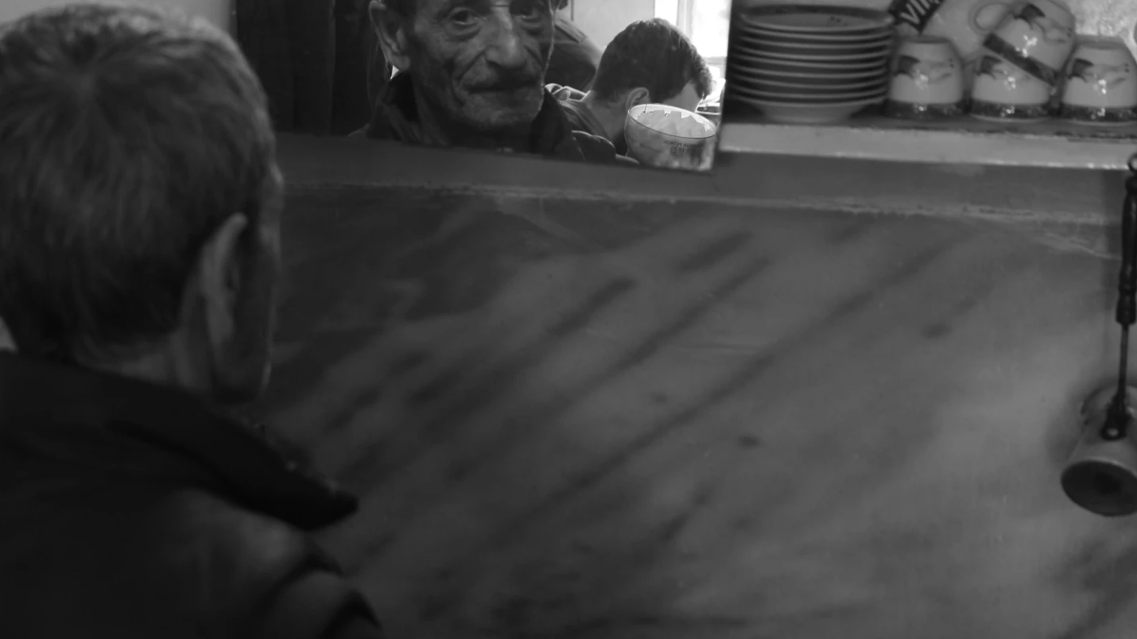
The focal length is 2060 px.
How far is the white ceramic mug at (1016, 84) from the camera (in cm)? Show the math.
Endpoints: (970, 89), (1055, 89)
Physical span ≈ 7.7 cm
Apparent span = 1055 − 970 = 85 px
Distance = focal length × physical span ÷ apparent span = 2060 × 7.7 ÷ 85 = 186.6 cm
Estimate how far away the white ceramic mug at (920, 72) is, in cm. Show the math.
Endpoints: (925, 35), (925, 118)
Physical span ≈ 7.6 cm
Apparent span = 118 − 35 = 83 px
Distance = focal length × physical span ÷ apparent span = 2060 × 7.6 ÷ 83 = 188.6 cm
